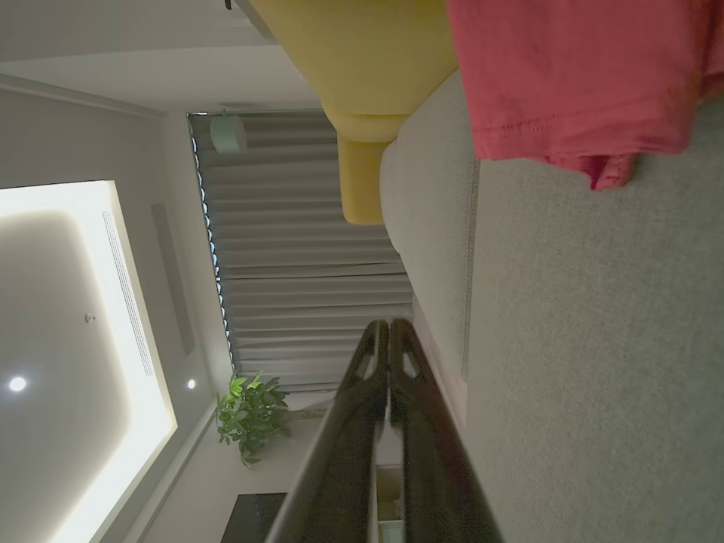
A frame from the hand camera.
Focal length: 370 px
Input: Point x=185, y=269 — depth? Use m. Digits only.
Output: 3.839
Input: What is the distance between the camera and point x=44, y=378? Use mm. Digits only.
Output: 2246
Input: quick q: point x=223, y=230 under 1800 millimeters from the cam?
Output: No.
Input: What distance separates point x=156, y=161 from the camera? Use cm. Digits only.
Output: 343.8
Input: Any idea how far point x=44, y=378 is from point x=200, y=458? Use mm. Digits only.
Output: 1590
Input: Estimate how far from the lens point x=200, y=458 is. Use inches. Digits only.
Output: 131.8
